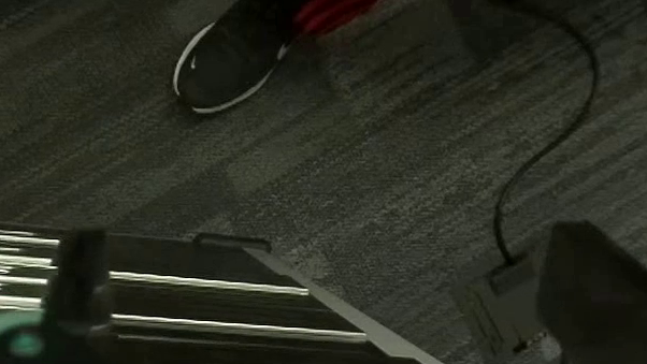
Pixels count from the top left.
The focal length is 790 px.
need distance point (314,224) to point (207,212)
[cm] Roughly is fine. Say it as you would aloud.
Fifteen centimetres
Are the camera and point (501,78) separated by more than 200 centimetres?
No
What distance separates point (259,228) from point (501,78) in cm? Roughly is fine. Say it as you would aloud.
Forty-one centimetres
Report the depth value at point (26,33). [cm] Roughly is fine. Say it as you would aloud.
One hundred three centimetres
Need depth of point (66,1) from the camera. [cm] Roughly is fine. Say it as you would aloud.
One hundred four centimetres
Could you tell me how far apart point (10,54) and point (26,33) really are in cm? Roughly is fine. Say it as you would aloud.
Three centimetres
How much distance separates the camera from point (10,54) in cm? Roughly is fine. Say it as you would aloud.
One hundred three centimetres
